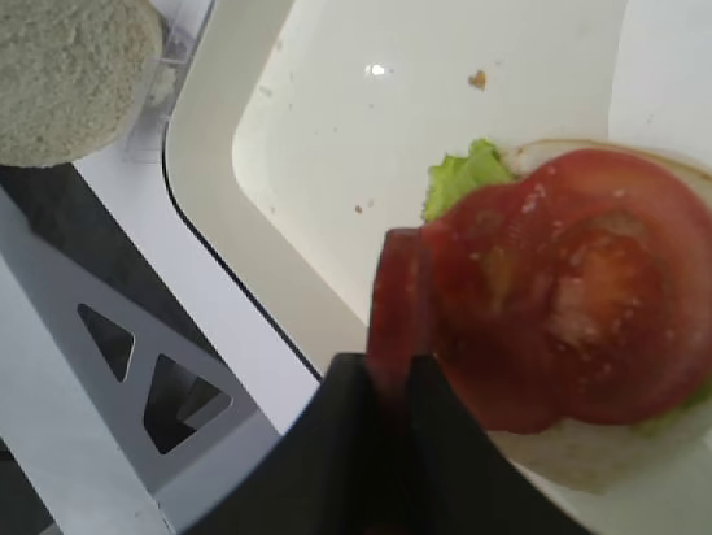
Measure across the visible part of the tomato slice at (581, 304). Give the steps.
Actual span ≈ 6.3 cm
Edge pixels: (564, 154), (596, 423)
Apparent span = √((596 - 564)² + (423 - 154)²) = 271 px
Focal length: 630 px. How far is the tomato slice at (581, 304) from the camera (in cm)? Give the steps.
Depth = focal length · actual span / apparent span = 630 · 6.3 / 271 = 14.6 cm
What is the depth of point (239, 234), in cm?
22.8
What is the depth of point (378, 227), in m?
0.208
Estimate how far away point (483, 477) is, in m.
0.078
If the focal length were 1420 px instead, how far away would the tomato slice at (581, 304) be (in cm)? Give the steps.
Depth = focal length · actual span / apparent span = 1420 · 6.3 / 271 = 33.0 cm
